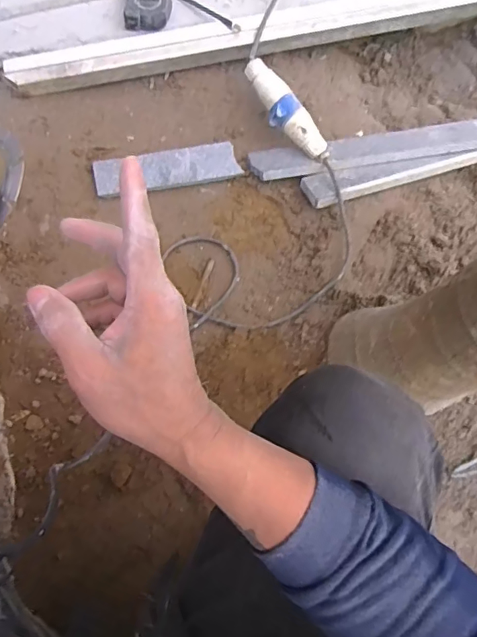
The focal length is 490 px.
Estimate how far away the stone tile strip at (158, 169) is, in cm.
86.0
